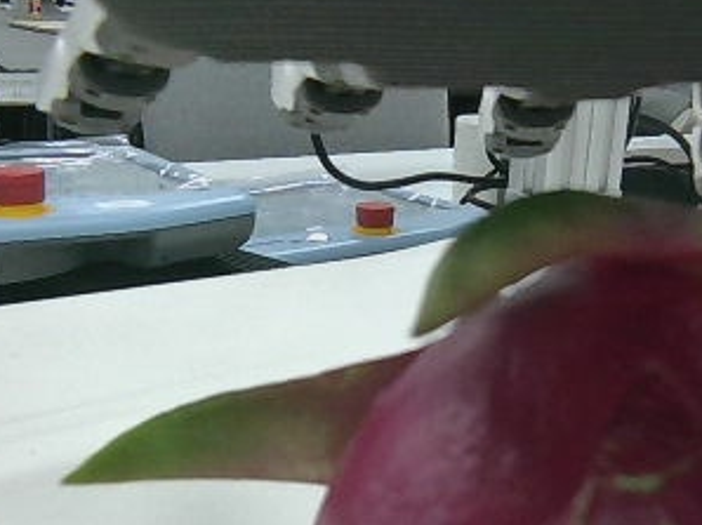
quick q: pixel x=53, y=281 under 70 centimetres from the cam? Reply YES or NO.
YES.

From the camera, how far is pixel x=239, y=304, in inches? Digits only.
18.1

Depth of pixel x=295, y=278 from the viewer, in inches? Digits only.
19.9

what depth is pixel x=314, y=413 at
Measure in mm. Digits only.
154

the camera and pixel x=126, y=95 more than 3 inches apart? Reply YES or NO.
YES.

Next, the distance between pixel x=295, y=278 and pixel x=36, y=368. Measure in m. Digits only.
0.152

